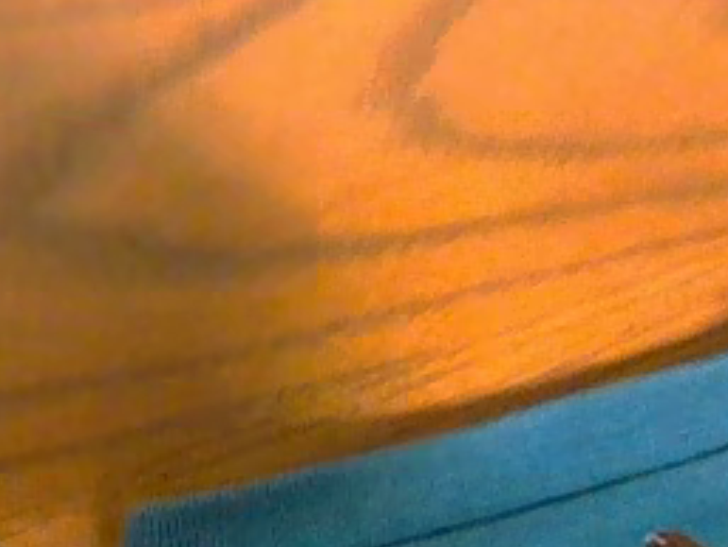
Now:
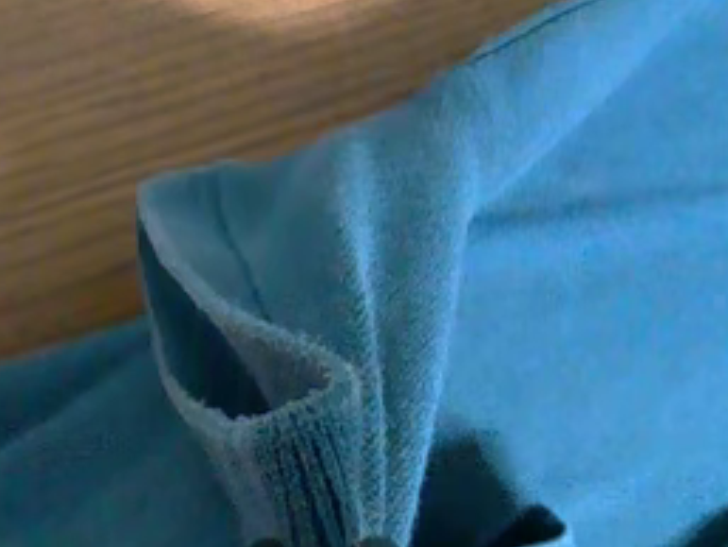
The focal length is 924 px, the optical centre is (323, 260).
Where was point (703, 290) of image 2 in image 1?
out of view
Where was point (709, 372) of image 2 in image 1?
out of view
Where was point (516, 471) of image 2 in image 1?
out of view
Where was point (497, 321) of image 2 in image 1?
out of view
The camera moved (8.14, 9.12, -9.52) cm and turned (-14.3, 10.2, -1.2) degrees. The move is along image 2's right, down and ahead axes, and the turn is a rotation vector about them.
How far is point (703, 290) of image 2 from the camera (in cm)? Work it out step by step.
In image 1: out of view, so can't triangulate
Depth by eye ~ 36.1 cm
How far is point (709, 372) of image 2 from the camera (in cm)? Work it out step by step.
In image 1: out of view, so can't triangulate
Depth by eye ~ 35.8 cm
